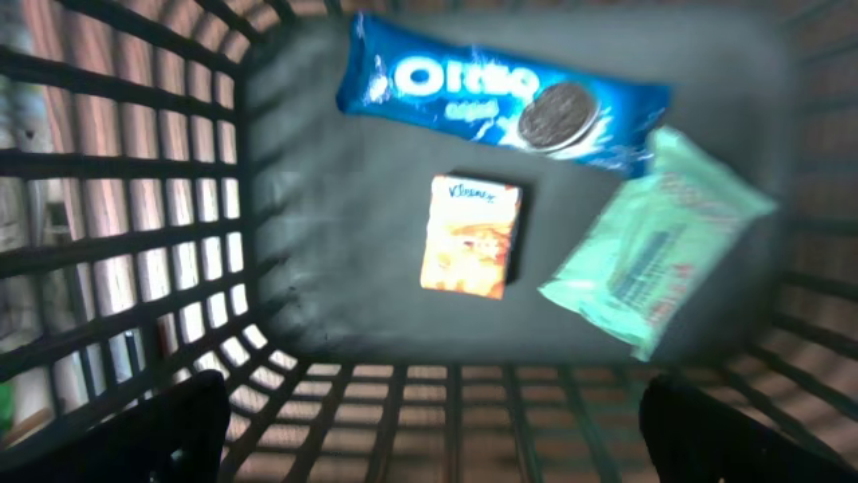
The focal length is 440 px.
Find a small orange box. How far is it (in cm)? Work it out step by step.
Pixel: (468, 235)
Endpoints: (462, 291), (478, 178)
Apparent size = sqrt((478 - 462)**2 + (291 - 178)**2) = 114 px
True size ~ 7.1 cm
Depth = focal length * true size / apparent size = 440 * 7.1 / 114 = 27.4 cm
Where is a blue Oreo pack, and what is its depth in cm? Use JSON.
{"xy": [496, 99], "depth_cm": 26.7}
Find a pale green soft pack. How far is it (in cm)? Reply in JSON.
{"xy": [658, 248], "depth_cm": 27.1}
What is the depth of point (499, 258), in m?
0.272
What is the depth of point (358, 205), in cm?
30.3
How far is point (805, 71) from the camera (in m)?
0.267
